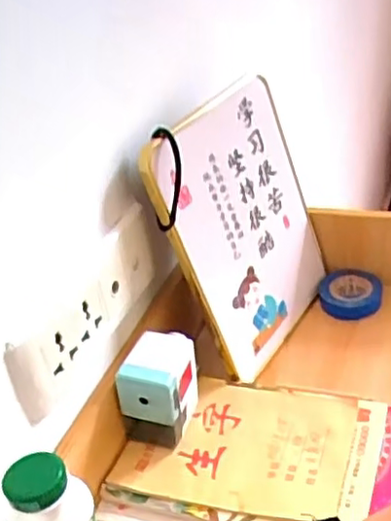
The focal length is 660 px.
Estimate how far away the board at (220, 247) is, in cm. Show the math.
Edge pixels: (196, 110), (278, 349)
Real span ~ 23.7 cm
Apparent span = sqrt((278 - 196)**2 + (349 - 110)**2) = 253 px
Depth = focal length * real span / apparent span = 660 * 23.7 / 253 = 61.8 cm
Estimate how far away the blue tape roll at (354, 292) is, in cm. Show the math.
Edge pixels: (317, 295), (382, 295)
Real span ~ 7.0 cm
Apparent span = 382 - 317 = 65 px
Depth = focal length * real span / apparent span = 660 * 7.0 / 65 = 71.1 cm
